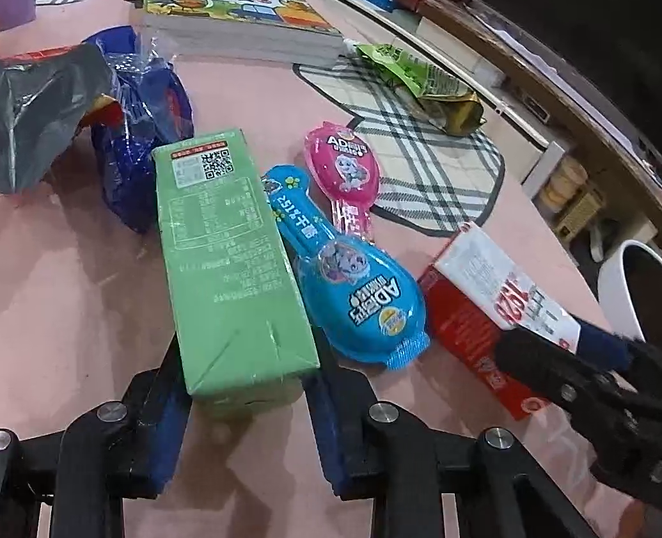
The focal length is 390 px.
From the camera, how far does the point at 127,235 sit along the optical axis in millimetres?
145

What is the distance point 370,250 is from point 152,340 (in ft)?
0.30

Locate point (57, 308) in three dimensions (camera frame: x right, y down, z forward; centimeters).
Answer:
(-9.6, 1.6, 11.6)

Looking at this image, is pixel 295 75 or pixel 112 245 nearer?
pixel 112 245

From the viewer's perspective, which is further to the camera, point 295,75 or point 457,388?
point 295,75

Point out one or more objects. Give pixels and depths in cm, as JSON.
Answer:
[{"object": "blue candy pack", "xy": [345, 277], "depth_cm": 15.3}, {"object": "blue crumpled wrapper", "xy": [137, 107], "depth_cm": 12.6}, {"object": "pink candy pack", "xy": [343, 168], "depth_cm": 19.9}, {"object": "green carton", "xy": [230, 261], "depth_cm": 10.4}, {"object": "green snack bag", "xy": [419, 79], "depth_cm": 29.3}, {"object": "red-and-white box", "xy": [489, 312], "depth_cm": 15.1}]

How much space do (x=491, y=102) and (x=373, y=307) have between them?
1.08 metres

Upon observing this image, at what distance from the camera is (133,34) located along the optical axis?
0.14m

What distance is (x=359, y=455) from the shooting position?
0.07 m

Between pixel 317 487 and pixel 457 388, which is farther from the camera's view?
pixel 457 388

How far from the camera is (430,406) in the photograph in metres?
0.15

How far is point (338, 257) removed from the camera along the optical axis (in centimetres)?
15.7

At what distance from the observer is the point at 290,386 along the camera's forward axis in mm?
103

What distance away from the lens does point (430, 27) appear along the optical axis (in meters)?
1.05

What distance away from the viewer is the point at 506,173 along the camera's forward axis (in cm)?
28.9

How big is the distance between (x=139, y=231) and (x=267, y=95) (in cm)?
14.0

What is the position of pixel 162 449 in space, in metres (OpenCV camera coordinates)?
(-0.032, 0.038, 0.069)

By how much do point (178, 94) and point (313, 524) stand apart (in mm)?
174
